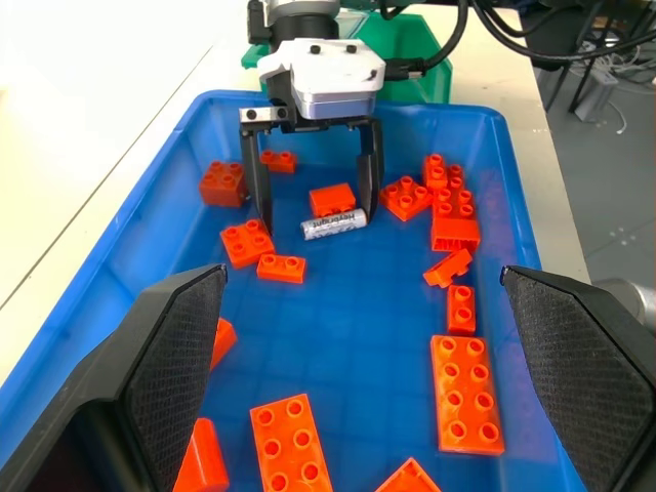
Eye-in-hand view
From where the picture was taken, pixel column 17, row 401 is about 16.0 centimetres away.
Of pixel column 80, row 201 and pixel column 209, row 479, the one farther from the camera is pixel column 80, row 201.
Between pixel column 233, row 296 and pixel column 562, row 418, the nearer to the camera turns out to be pixel column 562, row 418.
